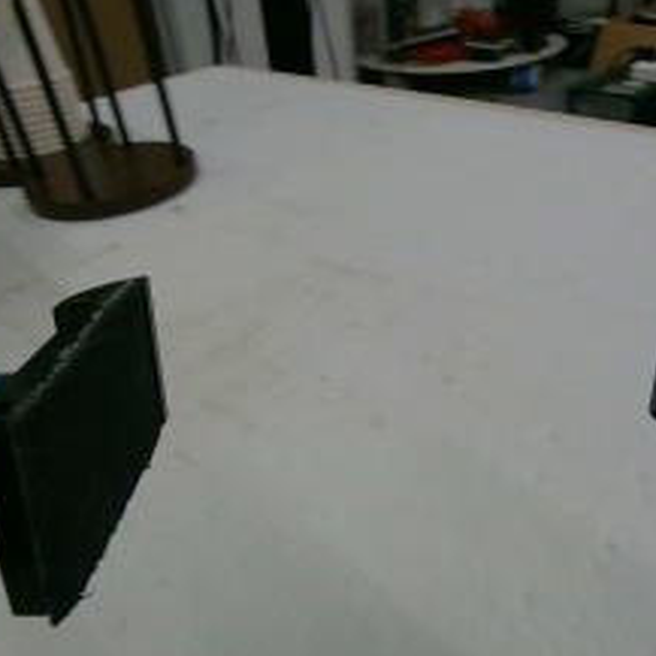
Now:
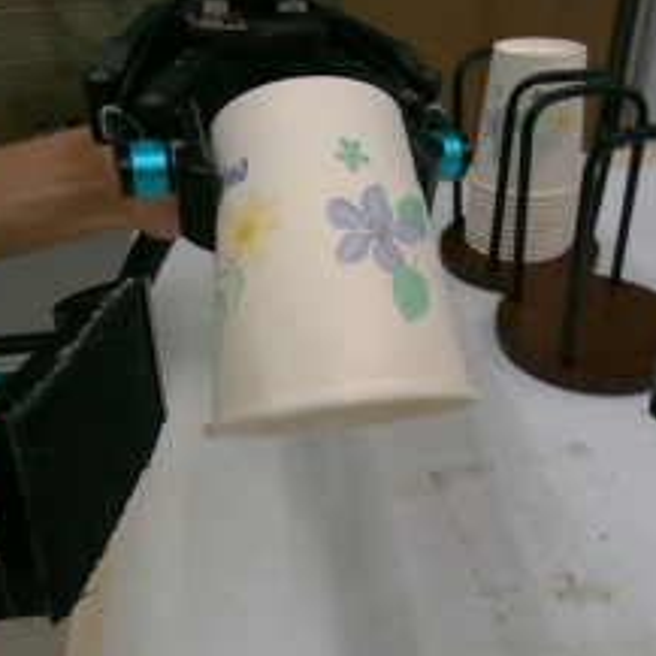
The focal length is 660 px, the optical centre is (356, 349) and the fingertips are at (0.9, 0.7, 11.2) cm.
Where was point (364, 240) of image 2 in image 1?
out of view
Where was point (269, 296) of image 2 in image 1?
out of view
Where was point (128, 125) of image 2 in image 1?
out of view
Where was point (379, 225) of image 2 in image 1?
out of view
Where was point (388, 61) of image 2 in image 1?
out of view
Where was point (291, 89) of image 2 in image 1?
out of view
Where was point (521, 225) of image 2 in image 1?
[16, 119]
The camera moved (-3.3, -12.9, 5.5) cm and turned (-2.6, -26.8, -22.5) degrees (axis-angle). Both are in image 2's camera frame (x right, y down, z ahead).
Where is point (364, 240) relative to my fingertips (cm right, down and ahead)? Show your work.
Match in image 1: out of view, so can't triangulate
Depth ≈ 14.7 cm
Right of the camera = (x − centre x) × depth / focal length = (364 − 356) × 14.7 / 660 = 0.2 cm
Down from the camera = (y − centre y) × depth / focal length = (240 − 349) × 14.7 / 660 = -2.4 cm
From the fingertips = (right, down, depth) − fingertips = (0.2, -2.4, 14.7) − (0.9, 0.7, 11.2) = (-0.7, -3.1, 3.5) cm
Is that point where the fingertips would close? no
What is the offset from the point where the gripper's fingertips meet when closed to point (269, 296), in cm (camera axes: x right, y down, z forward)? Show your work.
Match in image 1: out of view, so can't triangulate
Depth ≈ 14.5 cm
Right of the camera = (x − centre x) × depth / focal length = (269 − 356) × 14.5 / 660 = -1.9 cm
Down from the camera = (y − centre y) × depth / focal length = (296 − 349) × 14.5 / 660 = -1.2 cm
From the fingertips = (right, down, depth) − fingertips = (-1.9, -1.2, 14.5) − (0.9, 0.7, 11.2) = (-2.8, -1.9, 3.3) cm
Is that point where the fingertips would close? no
